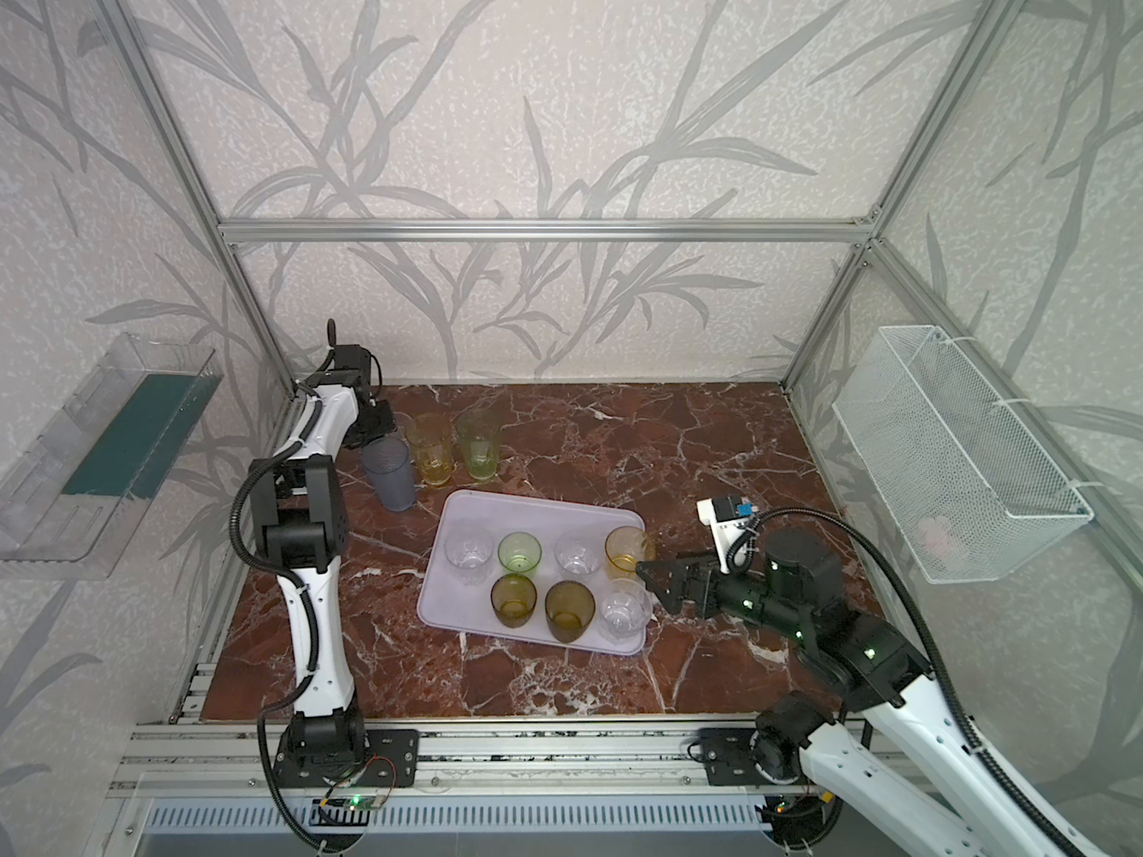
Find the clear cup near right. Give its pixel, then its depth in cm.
(578, 556), 95.5 cm
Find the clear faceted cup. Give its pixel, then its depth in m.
(469, 552), 0.952 m
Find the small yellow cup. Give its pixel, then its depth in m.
(621, 553), 0.929 m
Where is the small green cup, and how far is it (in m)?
(518, 551), 0.930 m
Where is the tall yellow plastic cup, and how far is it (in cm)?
(436, 451), 100.3 cm
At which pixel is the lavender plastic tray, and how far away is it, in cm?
(516, 564), 93.8 cm
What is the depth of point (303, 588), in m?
0.620
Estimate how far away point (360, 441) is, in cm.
94.5
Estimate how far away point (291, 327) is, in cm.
115.1
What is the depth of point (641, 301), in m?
1.124
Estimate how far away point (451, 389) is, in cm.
124.0
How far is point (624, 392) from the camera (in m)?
1.232
